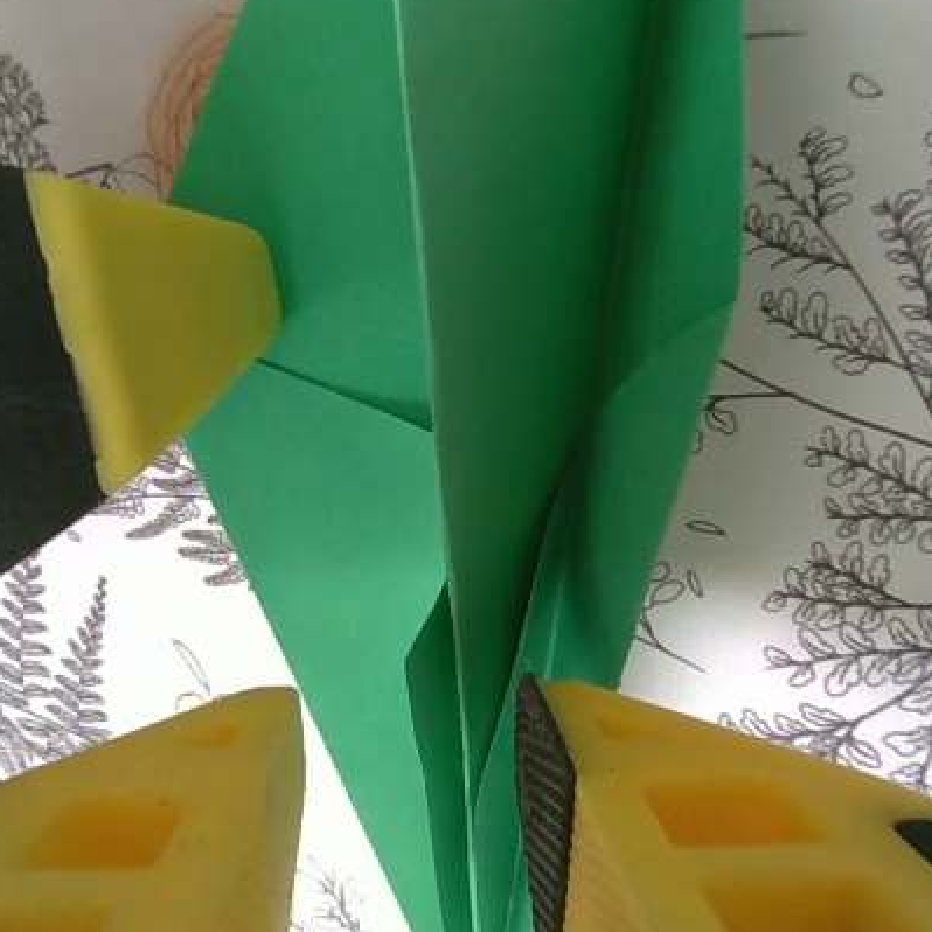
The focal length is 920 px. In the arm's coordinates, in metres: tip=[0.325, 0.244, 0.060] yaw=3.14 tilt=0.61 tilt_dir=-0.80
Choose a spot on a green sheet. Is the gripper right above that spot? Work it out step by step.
Green sheet: pixel (473, 117)
Spot straight below the gripper: (552, 609)
Error right in the image ≈ 0.009 m (measured in the arm's xy plane; from this camera angle, the point appears left of the landing spot)
Error up in the image ≈ 0.059 m
Image right, in the arm's axes = (cos(yaw), sin(yaw)) = (cos(3.14), sin(3.14)) = (-1.000, 0.002)
Image up, in the arm's axes = (-sin(yaw), cos(yaw)) = (-0.002, -1.000)
Move = error right · image right + error up · image up = 0.009 · (-1.000, 0.002) + 0.059 · (-0.002, -1.000) = (-0.009, -0.059) m
Goal = tip + move = (0.325, 0.244) + (-0.009, -0.059) = (0.316, 0.185) m
Distance to move = √((-0.009)² + (-0.059)²) = 0.060 m
Lined up (within 0.02 m)? 0.060 ≥ 0.02, so no
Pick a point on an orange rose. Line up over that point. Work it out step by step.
Orange rose: pixel (181, 94)
Spot straight below the gripper: (552, 609)
Error right in the image ≈ -0.064 m
Error up in the image ≈ 0.084 m
Image right, in the arm's axes = (cos(yaw), sin(yaw)) = (cos(3.14), sin(3.14)) = (-1.000, 0.002)
Image up, in the arm's axes = (-sin(yaw), cos(yaw)) = (-0.002, -1.000)
Move = error right · image right + error up · image up = -0.064 · (-1.000, 0.002) + 0.084 · (-0.002, -1.000) = (0.064, -0.084) m
Goal = tip + move = (0.325, 0.244) + (0.064, -0.084) = (0.389, 0.160) m
Distance to move = √(0.064² + (-0.084)²) = 0.106 m
Lined up already (within 0.02 m)? 0.106 ≥ 0.02, so no
